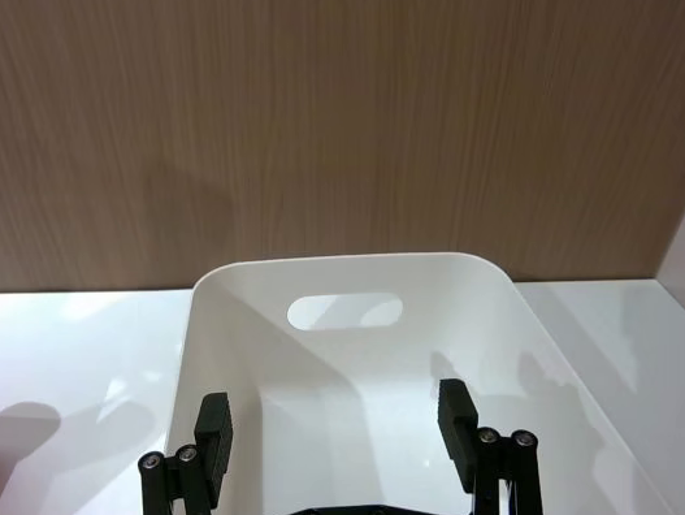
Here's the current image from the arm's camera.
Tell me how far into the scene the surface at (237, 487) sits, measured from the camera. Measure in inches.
12.6 in
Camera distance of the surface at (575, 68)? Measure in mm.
386 mm
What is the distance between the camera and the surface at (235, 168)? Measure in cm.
41.4 cm
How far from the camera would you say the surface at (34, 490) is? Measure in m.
0.316 m
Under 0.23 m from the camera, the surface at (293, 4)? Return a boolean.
false
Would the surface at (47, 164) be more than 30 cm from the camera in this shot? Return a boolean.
true
